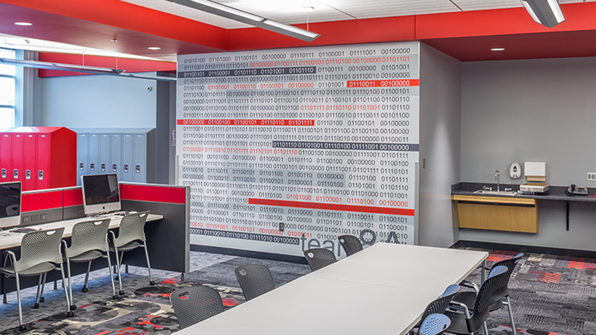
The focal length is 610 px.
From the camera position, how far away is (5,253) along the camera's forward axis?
576cm

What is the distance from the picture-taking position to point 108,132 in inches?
441

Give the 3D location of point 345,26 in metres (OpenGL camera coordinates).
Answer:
(0.57, 1.72, -7.57)

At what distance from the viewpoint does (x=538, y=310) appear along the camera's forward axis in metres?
6.03

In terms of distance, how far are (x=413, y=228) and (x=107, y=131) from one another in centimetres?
636

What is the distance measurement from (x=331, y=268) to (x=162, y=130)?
28.4ft

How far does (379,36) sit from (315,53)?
2.90 feet

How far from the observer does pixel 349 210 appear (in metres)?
7.75

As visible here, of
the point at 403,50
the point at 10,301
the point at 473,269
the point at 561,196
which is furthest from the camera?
the point at 561,196

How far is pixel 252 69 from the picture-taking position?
820cm

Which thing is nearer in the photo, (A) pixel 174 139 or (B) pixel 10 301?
(B) pixel 10 301

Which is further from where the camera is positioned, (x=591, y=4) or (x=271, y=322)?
(x=591, y=4)

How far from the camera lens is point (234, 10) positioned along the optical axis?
568cm

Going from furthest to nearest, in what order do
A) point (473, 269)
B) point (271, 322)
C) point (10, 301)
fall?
point (10, 301)
point (473, 269)
point (271, 322)

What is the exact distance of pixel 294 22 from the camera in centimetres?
766

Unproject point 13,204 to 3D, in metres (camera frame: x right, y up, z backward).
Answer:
(-2.80, -0.36, -5.89)

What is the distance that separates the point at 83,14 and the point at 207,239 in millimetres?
3775

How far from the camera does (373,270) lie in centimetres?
438

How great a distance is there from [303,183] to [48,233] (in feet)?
11.4

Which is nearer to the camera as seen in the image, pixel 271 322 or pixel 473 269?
pixel 271 322

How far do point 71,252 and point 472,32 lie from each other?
16.1 feet

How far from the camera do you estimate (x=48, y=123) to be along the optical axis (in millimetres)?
13654

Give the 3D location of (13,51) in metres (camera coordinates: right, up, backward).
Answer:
(-5.86, 2.39, -12.39)
